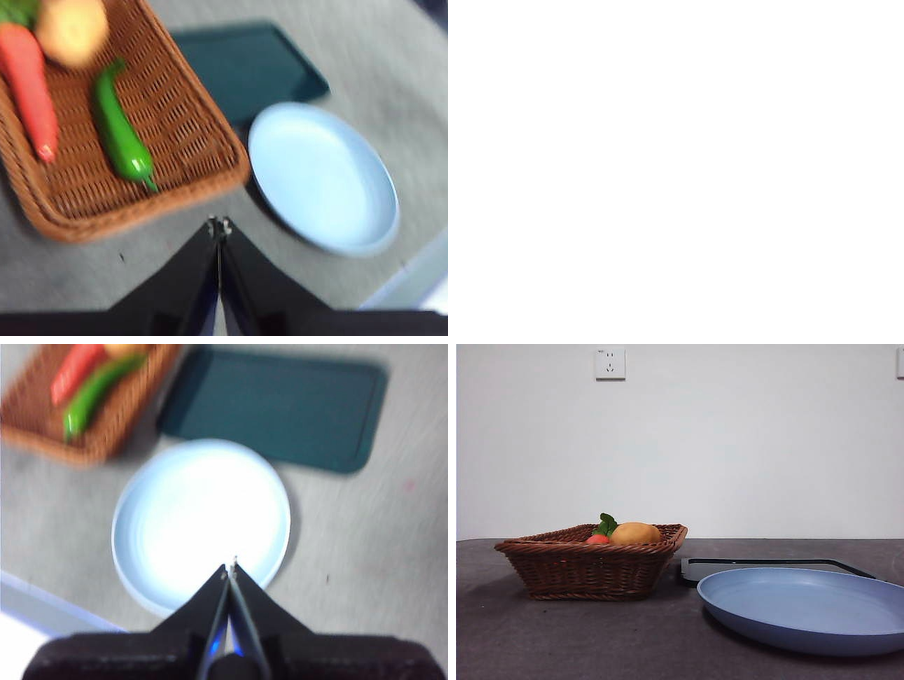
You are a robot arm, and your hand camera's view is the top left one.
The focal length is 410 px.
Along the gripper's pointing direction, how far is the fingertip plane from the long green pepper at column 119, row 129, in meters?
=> 0.238
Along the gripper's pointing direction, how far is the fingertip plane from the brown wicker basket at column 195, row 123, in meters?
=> 0.279
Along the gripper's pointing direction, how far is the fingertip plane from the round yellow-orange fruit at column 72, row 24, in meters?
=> 0.291
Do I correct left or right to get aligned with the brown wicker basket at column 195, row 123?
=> left
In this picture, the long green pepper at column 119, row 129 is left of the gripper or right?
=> left
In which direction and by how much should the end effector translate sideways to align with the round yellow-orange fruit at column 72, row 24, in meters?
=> 0.137 to the left
